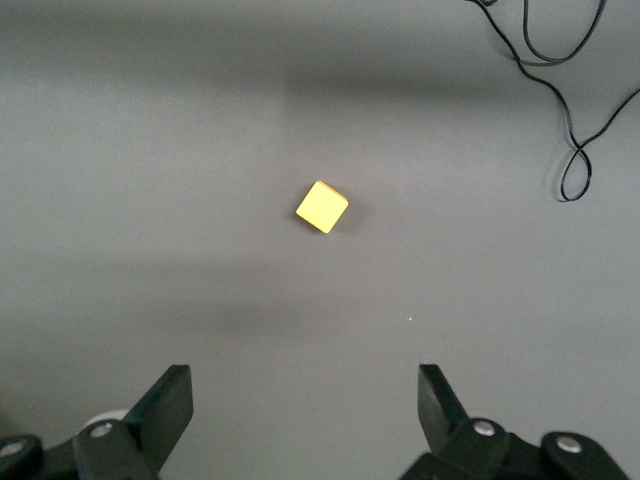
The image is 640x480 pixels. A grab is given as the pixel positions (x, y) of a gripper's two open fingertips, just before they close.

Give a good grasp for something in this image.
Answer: [[301, 190], [344, 220]]

